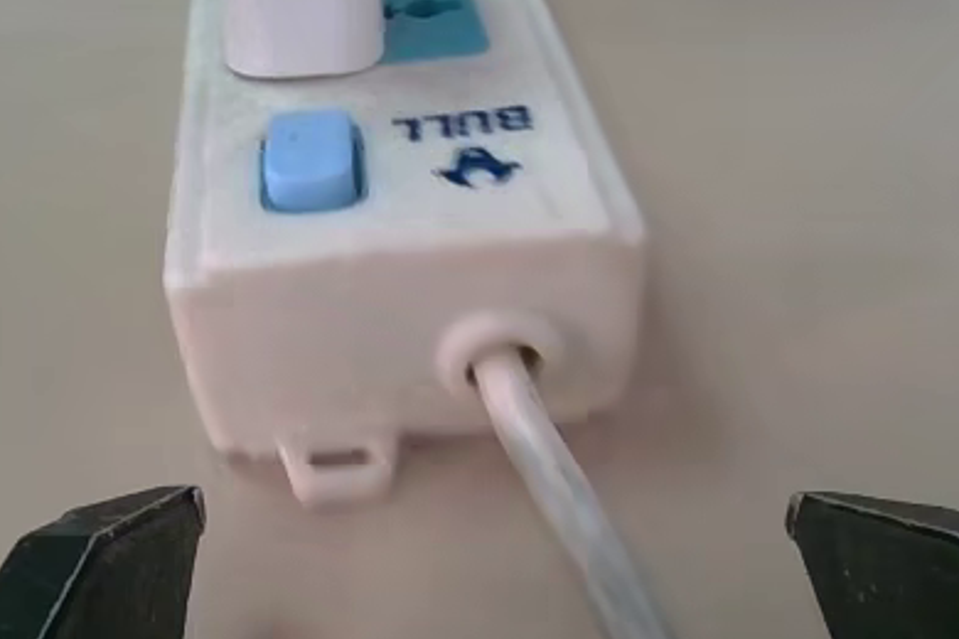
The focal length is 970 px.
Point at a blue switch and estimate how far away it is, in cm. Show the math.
Position in the image: (303, 163)
Opposite edges: (262, 164), (362, 158)
Span in the image = √((362 − 262)² + (164 − 158)²) = 100 px
Physical span ≈ 1.2 cm
Distance from the camera = focal length × physical span ÷ span in the image = 970 × 1.2 ÷ 100 = 11.6 cm
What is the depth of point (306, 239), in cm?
11.2
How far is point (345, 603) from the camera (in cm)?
11.8
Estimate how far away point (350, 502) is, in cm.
12.9
